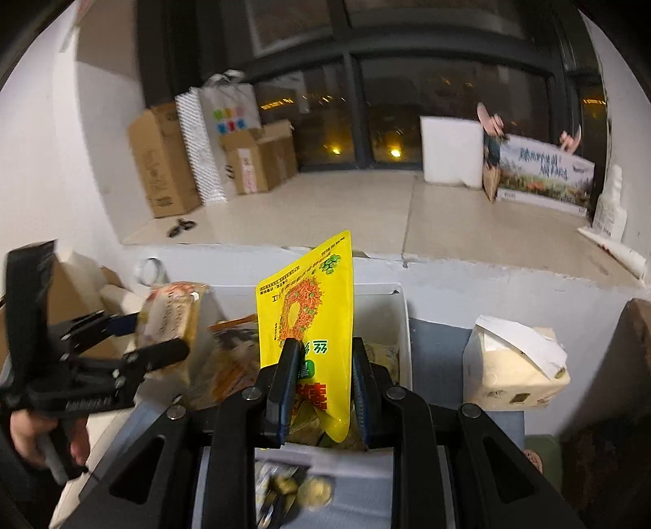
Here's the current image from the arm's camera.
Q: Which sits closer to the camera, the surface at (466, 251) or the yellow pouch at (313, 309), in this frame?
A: the yellow pouch at (313, 309)
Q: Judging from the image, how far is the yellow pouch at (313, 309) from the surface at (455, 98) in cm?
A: 82.5 cm
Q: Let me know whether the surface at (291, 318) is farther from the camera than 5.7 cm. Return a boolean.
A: true
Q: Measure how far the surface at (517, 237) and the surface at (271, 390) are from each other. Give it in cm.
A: 44.5 cm
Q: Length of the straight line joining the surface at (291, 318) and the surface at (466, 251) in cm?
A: 29.7 cm
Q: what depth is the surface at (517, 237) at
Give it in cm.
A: 32.5 cm
